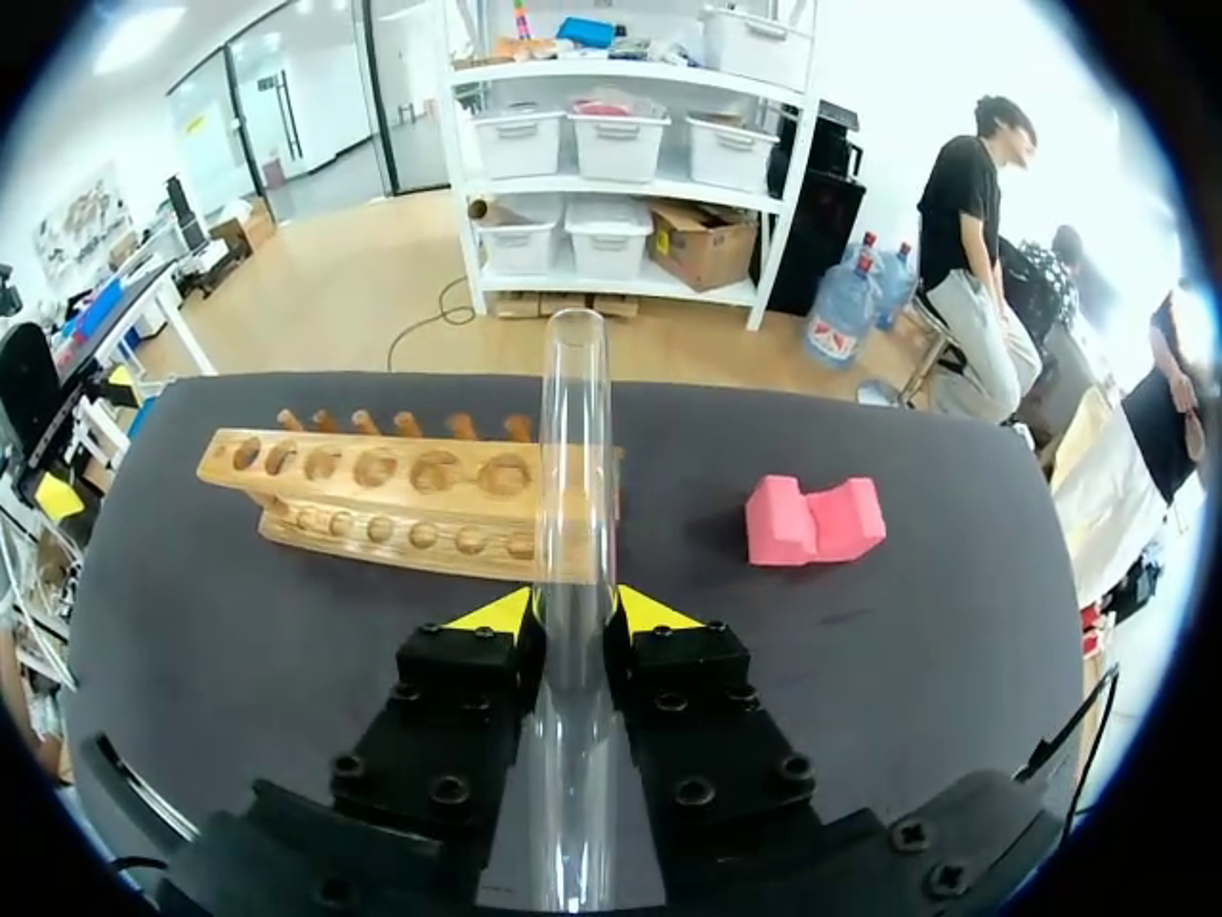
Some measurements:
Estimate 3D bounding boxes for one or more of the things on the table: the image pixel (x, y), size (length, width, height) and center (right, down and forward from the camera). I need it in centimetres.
pink block: [779, 524]; [4.2, 3.6, 3.9]; [10.1, 4.1, 22.5] cm

